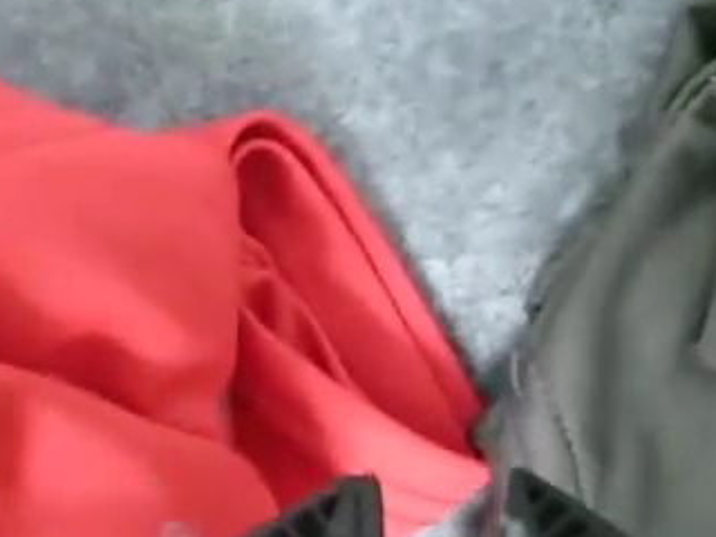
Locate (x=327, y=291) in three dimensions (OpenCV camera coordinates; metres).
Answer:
(-0.005, 0.004, 0.167)

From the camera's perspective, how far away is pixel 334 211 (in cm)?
16.2

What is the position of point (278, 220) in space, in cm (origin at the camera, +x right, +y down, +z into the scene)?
(-1.3, -0.8, 16.3)

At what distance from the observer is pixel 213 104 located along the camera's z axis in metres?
0.17

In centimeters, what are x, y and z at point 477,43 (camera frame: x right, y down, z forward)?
(1.9, -3.5, 16.0)

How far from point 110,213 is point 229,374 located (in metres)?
0.03

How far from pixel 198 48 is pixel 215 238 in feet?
0.14

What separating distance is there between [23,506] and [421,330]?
0.08 meters

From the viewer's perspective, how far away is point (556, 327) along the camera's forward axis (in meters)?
0.16

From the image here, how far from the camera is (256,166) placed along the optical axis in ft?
0.51

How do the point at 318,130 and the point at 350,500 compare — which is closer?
the point at 350,500

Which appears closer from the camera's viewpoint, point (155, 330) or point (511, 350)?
point (155, 330)

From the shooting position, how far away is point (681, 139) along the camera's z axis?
0.493ft

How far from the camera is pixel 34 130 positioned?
0.12m

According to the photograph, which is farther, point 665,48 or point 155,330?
point 665,48

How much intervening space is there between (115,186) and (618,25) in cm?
8.3

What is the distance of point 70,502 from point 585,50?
0.334 ft

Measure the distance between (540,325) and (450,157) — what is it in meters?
0.03

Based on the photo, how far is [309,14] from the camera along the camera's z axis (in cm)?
16.1

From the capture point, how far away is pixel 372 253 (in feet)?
0.55

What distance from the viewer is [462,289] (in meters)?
0.17
